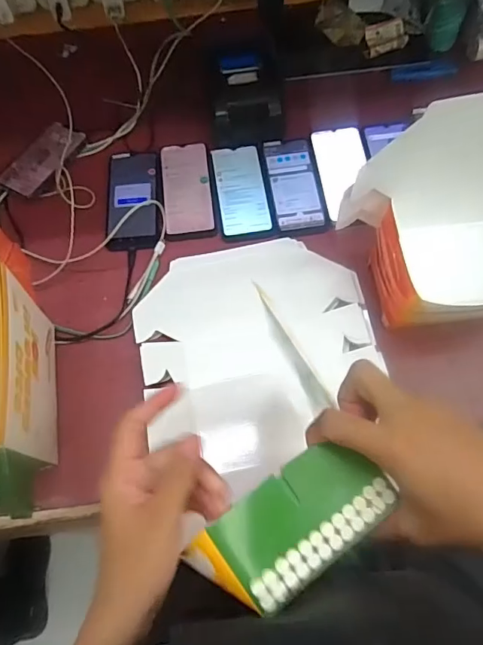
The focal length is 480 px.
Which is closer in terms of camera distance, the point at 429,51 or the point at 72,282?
the point at 72,282

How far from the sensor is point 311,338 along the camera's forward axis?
61.9cm

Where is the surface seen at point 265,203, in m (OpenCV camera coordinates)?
(0.035, -0.173, 0.697)

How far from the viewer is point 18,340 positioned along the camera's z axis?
1.532 ft

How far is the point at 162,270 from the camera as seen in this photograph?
0.659 m

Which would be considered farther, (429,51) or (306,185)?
(429,51)

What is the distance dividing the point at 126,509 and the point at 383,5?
2.967ft

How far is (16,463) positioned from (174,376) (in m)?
0.208

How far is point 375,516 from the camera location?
0.963 ft

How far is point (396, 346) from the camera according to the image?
2.045 feet

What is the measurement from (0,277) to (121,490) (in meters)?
0.262

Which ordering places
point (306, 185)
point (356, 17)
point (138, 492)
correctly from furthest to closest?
point (356, 17) > point (306, 185) > point (138, 492)

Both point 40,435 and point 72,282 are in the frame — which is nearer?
point 40,435

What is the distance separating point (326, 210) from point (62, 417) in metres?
0.449

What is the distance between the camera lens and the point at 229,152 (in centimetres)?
73.3

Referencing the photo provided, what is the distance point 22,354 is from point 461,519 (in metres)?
0.404

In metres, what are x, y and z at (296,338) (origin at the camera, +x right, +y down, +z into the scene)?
(0.072, 0.021, 0.621)

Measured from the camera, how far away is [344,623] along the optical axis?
0.222 meters

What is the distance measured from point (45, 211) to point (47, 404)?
322 mm

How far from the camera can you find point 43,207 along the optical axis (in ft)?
2.373

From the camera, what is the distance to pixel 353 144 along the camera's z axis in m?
0.732

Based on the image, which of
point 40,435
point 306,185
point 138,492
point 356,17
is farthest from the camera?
point 356,17

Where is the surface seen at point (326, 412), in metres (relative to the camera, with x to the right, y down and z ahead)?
(0.053, 0.056, 0.297)
